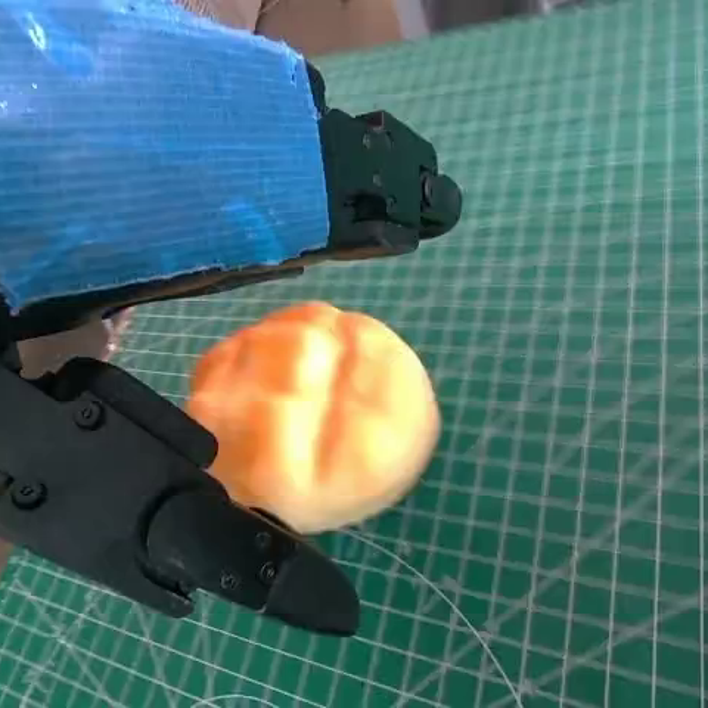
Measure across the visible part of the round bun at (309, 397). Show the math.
Real size ≈ 6.5 cm
Opposite edges: (273, 313), (362, 521)
Size in the image = √((362 - 273)² + (521 - 313)²) = 226 px
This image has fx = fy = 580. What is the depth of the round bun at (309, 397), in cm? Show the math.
Depth = focal length × real size / size in the image = 580 × 6.5 / 226 = 16.7 cm
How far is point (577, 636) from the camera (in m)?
0.144
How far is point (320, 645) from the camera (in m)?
0.165
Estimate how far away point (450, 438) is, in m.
0.183
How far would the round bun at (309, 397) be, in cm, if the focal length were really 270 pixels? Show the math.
Depth = focal length × real size / size in the image = 270 × 6.5 / 226 = 7.8 cm
